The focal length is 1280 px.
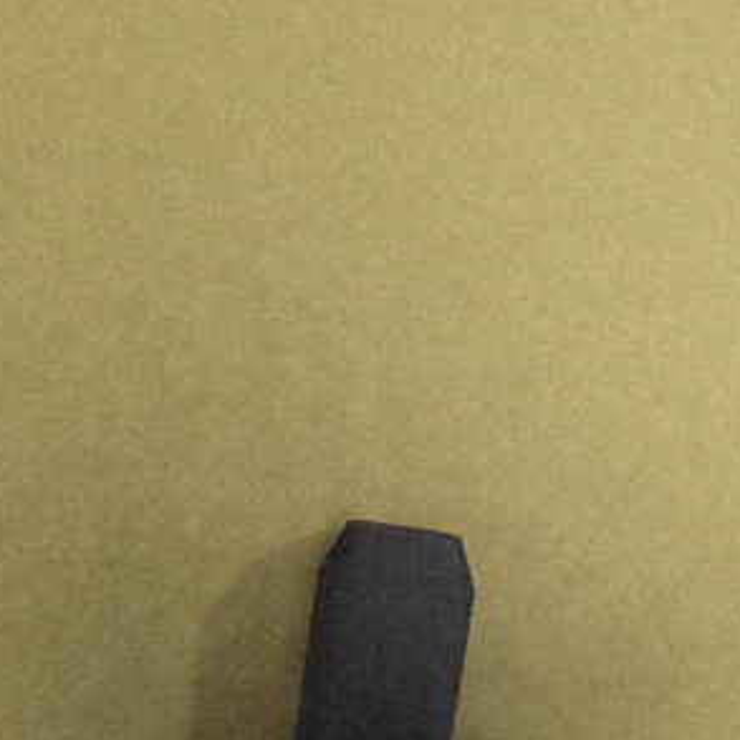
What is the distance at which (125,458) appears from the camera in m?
0.153

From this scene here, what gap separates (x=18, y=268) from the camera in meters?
0.152

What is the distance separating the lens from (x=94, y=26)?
0.152 meters

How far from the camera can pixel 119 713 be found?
0.153 meters

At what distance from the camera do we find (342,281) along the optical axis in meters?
0.153

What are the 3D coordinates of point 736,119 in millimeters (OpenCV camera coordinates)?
(43, -29, 153)

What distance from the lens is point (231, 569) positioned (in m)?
0.153

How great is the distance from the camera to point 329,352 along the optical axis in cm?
15.3

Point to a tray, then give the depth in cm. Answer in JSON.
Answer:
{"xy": [410, 274], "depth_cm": 15.3}

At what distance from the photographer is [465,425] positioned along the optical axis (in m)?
0.153

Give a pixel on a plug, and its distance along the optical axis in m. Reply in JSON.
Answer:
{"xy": [372, 733], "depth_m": 0.144}
